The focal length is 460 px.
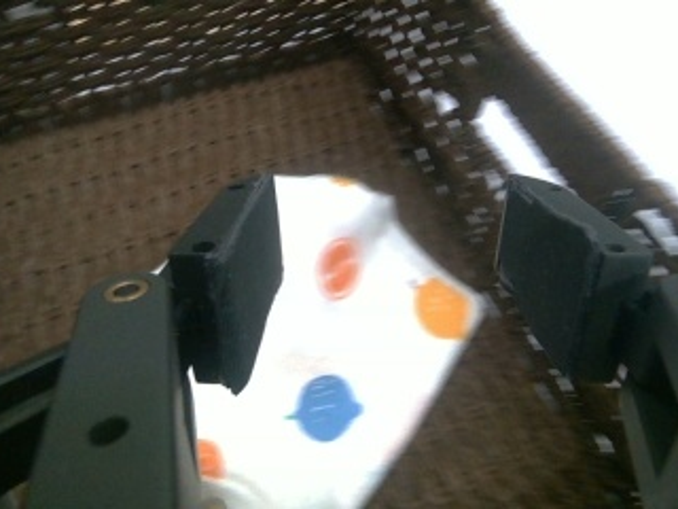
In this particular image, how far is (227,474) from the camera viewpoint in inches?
7.59

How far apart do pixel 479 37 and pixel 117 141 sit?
0.214m

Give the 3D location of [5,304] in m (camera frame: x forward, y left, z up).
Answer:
(0.231, 0.164, -0.024)

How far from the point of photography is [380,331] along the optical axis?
0.229 m

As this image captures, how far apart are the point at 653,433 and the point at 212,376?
75 mm

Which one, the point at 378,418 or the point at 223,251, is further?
the point at 378,418

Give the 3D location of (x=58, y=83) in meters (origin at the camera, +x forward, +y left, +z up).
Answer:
(0.276, 0.165, 0.100)

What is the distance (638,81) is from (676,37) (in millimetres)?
83

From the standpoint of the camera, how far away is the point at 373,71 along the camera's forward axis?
30.9cm

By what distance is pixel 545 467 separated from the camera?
205mm

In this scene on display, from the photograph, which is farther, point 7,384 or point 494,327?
point 494,327

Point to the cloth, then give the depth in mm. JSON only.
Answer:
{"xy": [354, 350], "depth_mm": 223}

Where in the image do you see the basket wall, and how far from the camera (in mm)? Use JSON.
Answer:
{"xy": [68, 191], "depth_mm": 264}

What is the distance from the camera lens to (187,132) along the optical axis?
0.288m

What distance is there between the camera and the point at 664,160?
0.308m

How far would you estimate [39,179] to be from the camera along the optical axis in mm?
267

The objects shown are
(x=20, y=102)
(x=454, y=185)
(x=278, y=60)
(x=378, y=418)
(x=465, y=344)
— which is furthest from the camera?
(x=278, y=60)

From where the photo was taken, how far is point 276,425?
0.204 metres

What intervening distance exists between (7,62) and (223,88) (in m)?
0.116
